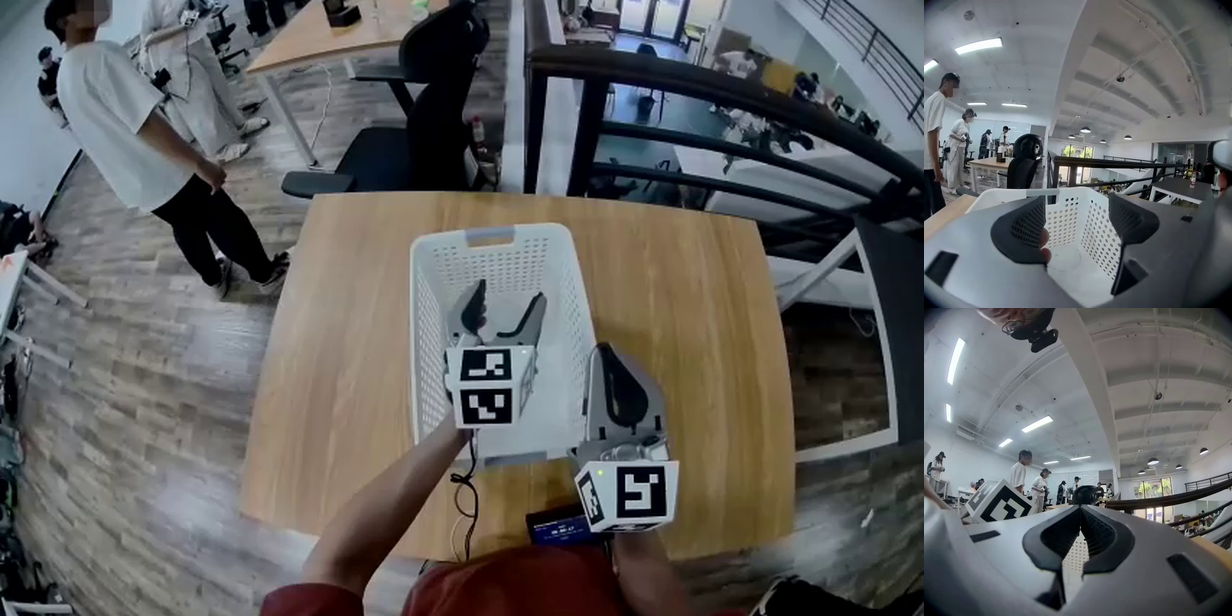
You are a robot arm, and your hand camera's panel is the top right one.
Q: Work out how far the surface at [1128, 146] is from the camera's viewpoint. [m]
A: approx. 6.998 meters
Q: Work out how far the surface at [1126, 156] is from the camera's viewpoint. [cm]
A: approx. 710.0 centimeters
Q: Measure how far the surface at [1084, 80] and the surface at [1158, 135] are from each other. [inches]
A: approx. 234.4 inches
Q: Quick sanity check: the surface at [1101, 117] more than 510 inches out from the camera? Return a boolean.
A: false
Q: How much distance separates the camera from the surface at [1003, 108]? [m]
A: approx. 4.204 meters
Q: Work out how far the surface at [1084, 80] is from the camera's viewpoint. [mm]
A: approx. 2951 millimeters
